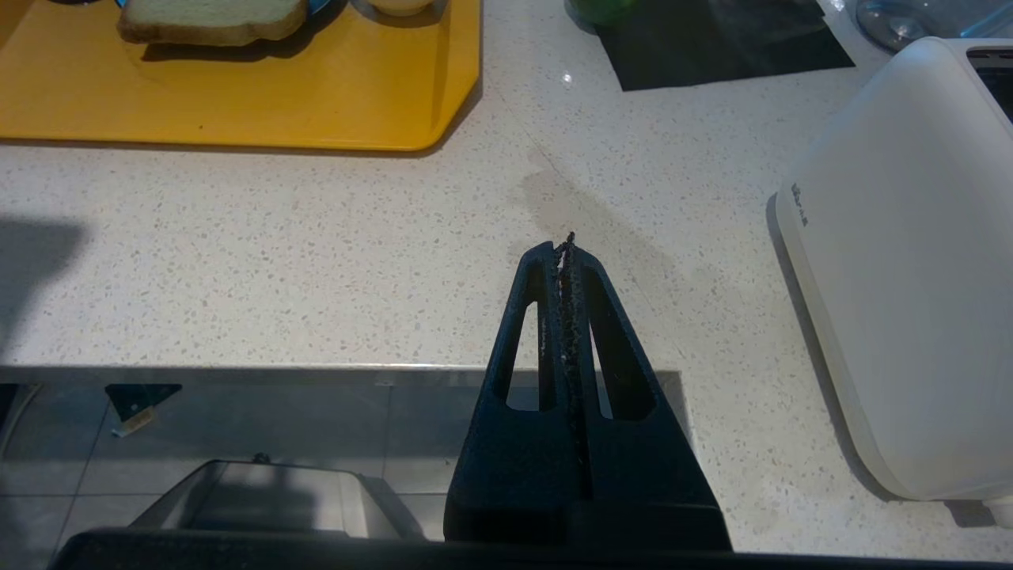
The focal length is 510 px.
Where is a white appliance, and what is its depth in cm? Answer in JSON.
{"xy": [895, 199], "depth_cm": 27.6}
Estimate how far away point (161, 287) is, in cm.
33.8
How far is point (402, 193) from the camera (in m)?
0.39
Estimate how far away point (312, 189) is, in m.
0.38
